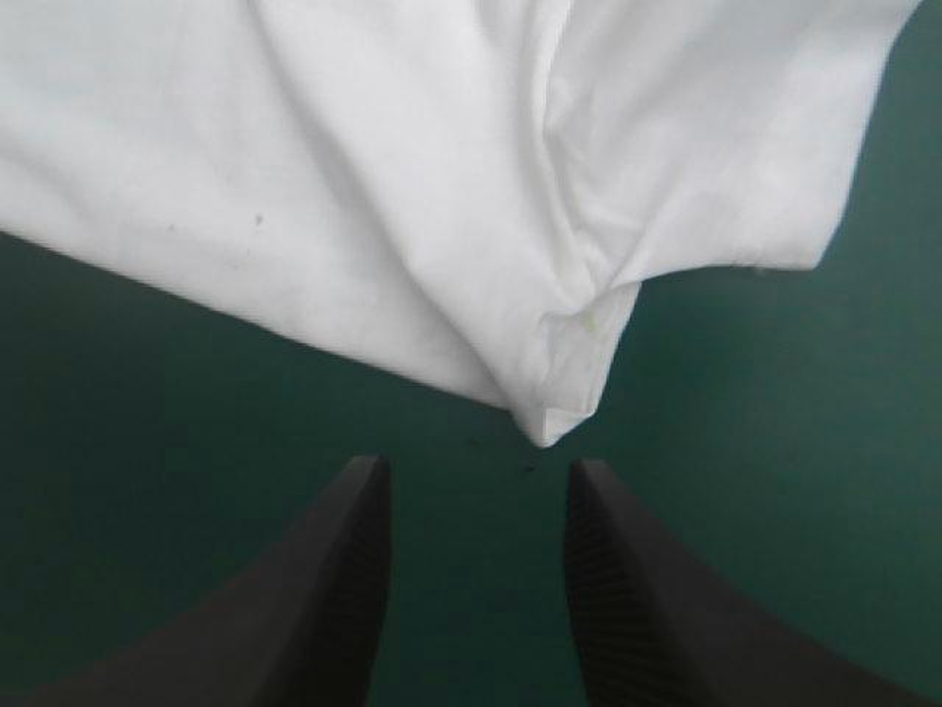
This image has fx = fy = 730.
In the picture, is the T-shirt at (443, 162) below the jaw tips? No.
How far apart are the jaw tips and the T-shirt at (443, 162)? 110 millimetres.
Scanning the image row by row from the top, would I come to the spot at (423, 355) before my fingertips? Yes.
